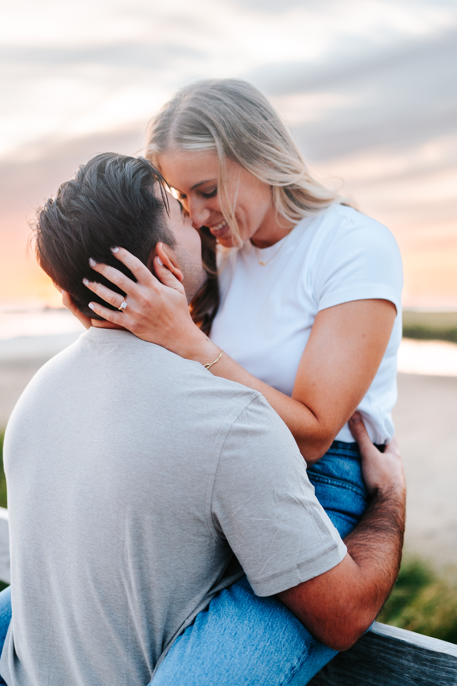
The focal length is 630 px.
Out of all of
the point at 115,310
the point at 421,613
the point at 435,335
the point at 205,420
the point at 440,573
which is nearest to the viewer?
the point at 205,420

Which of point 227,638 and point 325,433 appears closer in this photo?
point 227,638

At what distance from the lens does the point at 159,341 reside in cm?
125

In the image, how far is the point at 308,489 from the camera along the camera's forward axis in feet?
3.48

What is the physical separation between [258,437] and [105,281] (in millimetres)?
459

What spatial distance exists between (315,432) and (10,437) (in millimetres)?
688

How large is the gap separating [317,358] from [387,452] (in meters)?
0.37

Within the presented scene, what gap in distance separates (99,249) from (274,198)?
83 centimetres

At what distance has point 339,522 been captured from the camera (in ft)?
4.88

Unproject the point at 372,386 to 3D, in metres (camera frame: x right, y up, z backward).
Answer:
(0.40, -0.12, -1.75)

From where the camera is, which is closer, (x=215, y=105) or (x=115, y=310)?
(x=115, y=310)

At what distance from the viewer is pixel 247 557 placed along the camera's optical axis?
1041mm

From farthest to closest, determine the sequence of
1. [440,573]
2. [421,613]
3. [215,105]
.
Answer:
[440,573]
[421,613]
[215,105]

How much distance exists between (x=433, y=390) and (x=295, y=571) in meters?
10.3

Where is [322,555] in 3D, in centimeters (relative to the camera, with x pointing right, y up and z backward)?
(15, -35, -105)

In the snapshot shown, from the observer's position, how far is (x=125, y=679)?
1.10m

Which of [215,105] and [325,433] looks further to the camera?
[215,105]

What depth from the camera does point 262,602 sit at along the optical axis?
1.12 metres

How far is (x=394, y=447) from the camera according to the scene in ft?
5.84

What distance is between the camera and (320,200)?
1.91 metres

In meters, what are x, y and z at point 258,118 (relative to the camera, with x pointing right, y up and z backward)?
(0.09, 0.67, -1.85)

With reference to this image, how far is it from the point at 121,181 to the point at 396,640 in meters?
1.05

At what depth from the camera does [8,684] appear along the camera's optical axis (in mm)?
1276
